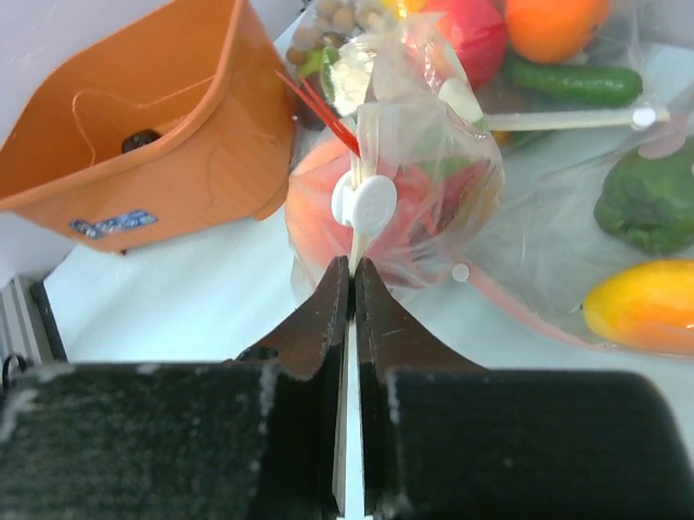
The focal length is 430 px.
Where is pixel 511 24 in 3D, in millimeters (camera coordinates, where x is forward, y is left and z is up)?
(333, -126, 189)

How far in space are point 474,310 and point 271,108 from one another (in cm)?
32.3

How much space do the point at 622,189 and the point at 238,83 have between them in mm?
355

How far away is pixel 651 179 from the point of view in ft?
0.940

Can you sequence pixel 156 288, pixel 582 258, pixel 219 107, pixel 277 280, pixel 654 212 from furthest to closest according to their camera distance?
1. pixel 156 288
2. pixel 277 280
3. pixel 219 107
4. pixel 582 258
5. pixel 654 212

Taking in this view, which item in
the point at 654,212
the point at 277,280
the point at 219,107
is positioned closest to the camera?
the point at 654,212

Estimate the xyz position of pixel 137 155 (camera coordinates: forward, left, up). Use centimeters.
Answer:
(38.8, 19.8, 9.9)

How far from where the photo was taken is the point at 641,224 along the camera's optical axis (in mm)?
279

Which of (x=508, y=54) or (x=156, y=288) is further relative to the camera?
(x=156, y=288)

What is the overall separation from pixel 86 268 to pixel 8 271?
131 mm

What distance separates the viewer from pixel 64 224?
52.5 cm

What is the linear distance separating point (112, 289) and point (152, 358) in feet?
0.578

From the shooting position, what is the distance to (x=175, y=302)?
54.1 cm

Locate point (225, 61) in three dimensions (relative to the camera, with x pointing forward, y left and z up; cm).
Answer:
(39.4, 11.9, 18.9)

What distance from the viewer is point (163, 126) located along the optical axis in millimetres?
667

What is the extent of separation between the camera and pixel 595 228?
1.086 feet

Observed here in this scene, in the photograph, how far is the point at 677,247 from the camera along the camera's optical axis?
27.3 centimetres

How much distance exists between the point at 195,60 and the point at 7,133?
297 mm

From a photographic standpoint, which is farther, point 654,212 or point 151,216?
point 151,216

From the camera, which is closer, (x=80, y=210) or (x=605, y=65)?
(x=605, y=65)

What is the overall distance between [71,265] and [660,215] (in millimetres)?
807

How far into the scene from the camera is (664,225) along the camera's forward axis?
27.0 cm

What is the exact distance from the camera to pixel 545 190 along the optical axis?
0.379 m
